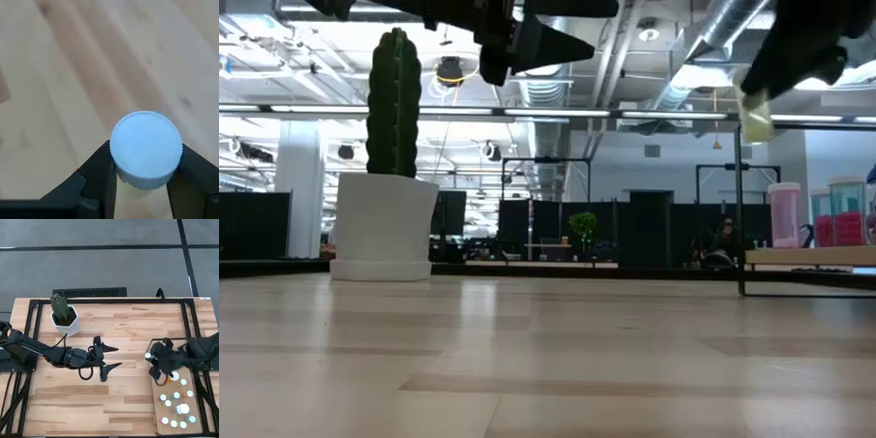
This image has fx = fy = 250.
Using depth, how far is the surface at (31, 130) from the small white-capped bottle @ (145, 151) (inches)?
9.8
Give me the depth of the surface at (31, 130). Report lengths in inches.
12.1
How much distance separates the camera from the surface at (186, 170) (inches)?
3.0
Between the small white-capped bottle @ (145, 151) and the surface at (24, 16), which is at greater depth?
surface at (24, 16)
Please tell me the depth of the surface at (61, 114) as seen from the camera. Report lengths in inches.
12.2
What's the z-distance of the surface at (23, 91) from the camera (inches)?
13.0
